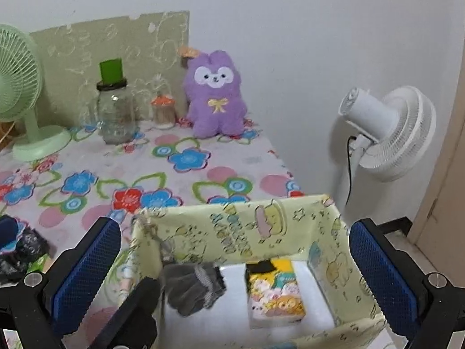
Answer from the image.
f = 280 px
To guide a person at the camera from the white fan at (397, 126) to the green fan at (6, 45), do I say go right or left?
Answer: Left.
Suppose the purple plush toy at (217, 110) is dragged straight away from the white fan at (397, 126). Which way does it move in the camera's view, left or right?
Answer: Left.
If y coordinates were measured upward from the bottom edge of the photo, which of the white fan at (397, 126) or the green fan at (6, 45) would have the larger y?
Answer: The green fan.
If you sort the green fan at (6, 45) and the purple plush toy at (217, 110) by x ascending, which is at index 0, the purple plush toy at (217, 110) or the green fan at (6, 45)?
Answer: The green fan.
